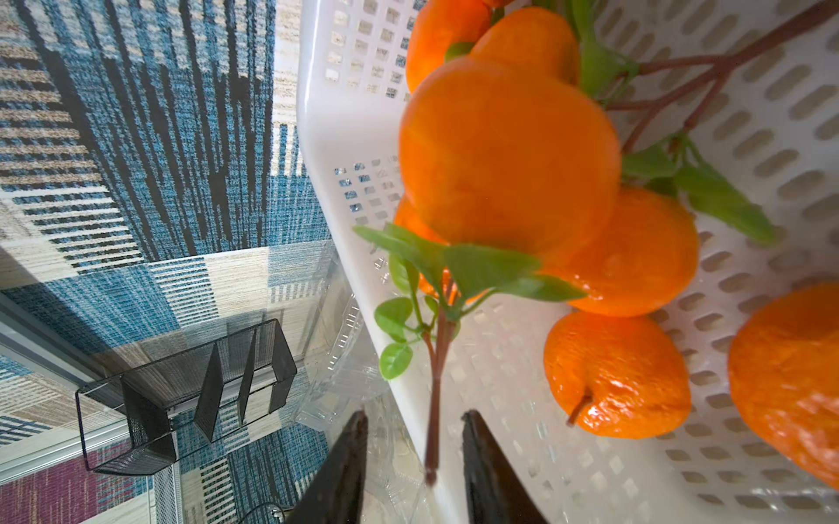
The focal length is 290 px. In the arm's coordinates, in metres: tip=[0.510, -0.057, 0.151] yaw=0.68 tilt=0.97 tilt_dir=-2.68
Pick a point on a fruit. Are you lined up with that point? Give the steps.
Fruit: pixel (613, 361)
Going straight down, the gripper lands at: (556, 346)
Error right in the image: about 0.023 m
Error up in the image: about 0.005 m, after correcting for the viewing angle (in raw pixels, the point is below the landing spot)
Image right, in the arm's axes = (cos(yaw), sin(yaw)) = (cos(0.68), sin(0.68)) = (0.778, 0.629)
Image up, in the arm's axes = (-sin(yaw), cos(yaw)) = (-0.629, 0.778)
Move = error right * image right + error up * image up = 0.023 * (0.778, 0.629) + 0.005 * (-0.629, 0.778) = (0.015, 0.018) m
New position = tip + move = (0.510, -0.057) + (0.015, 0.018) = (0.525, -0.039) m
Distance to move = sqrt(0.015^2 + 0.018^2) = 0.023 m
Lined up (within 0.02 m)? 0.023 >= 0.02, so no
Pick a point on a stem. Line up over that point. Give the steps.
Stem: pixel (587, 399)
Going straight down, the gripper lands at: (556, 346)
Error right in the image: about 0.018 m
Error up in the image: about -0.014 m
Image right, in the arm's axes = (cos(yaw), sin(yaw)) = (cos(0.68), sin(0.68)) = (0.778, 0.629)
Image up, in the arm's axes = (-sin(yaw), cos(yaw)) = (-0.629, 0.778)
Move = error right * image right + error up * image up = 0.018 * (0.778, 0.629) + (-0.014) * (-0.629, 0.778) = (0.023, 0.000) m
New position = tip + move = (0.510, -0.057) + (0.023, 0.000) = (0.533, -0.057) m
Distance to move = sqrt(0.023^2 + 0.000^2) = 0.023 m
Already lined up (within 0.02 m)? 0.023 >= 0.02, so no
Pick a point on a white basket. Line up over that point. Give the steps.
White basket: pixel (703, 474)
Going straight down, the gripper lands at: (556, 346)
Error right in the image: about 0.053 m
Error up in the image: about -0.052 m
Image right, in the arm's axes = (cos(yaw), sin(yaw)) = (cos(0.68), sin(0.68)) = (0.778, 0.629)
Image up, in the arm's axes = (-sin(yaw), cos(yaw)) = (-0.629, 0.778)
Move = error right * image right + error up * image up = 0.053 * (0.778, 0.629) + (-0.052) * (-0.629, 0.778) = (0.074, -0.007) m
New position = tip + move = (0.510, -0.057) + (0.074, -0.007) = (0.584, -0.064) m
Distance to move = sqrt(0.074^2 + (-0.007)^2) = 0.074 m
Already lined up (within 0.02 m)? 0.074 >= 0.02, so no
